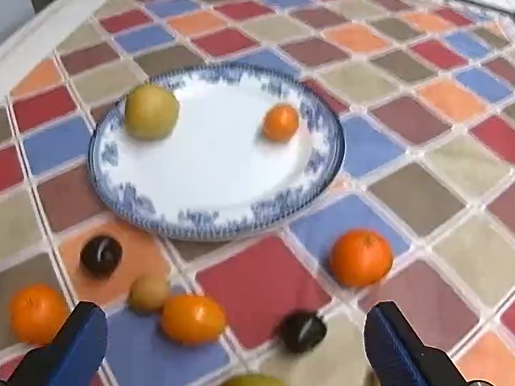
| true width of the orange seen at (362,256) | 4.0 cm |
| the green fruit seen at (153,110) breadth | 4.5 cm |
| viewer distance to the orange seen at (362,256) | 24.5 cm |
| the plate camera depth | 32.8 cm |
